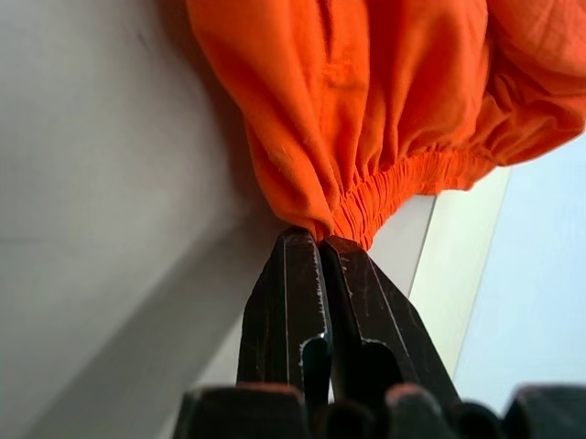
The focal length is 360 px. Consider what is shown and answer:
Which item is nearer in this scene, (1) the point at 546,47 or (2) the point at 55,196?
(2) the point at 55,196

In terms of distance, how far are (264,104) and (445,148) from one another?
0.364 feet

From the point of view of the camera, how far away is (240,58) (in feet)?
0.212

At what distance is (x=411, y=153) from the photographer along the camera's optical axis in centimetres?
12.5

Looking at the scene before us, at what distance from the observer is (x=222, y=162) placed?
8.9 cm

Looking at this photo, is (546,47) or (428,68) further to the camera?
(546,47)

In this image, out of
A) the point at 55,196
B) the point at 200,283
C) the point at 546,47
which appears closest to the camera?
the point at 55,196

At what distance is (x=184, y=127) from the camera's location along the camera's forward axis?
0.077 metres

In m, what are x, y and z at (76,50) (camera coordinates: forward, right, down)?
(0.061, -0.036, -0.029)

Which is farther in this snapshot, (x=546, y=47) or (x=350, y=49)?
(x=546, y=47)

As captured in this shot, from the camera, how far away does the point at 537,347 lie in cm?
60.3

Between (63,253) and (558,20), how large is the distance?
0.189m

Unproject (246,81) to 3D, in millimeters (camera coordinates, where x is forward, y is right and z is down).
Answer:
(67, -8, -26)

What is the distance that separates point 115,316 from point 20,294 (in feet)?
0.061

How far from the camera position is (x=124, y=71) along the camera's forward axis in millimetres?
66

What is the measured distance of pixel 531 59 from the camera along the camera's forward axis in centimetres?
15.0

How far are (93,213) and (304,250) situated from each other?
42 millimetres

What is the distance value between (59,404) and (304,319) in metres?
0.054

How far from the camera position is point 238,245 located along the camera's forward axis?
0.099m

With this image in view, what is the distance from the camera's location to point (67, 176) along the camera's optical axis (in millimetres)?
64

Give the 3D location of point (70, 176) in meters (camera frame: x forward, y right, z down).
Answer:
(0.064, -0.039, -0.008)

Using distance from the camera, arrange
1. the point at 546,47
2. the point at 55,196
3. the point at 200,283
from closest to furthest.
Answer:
the point at 55,196 → the point at 200,283 → the point at 546,47
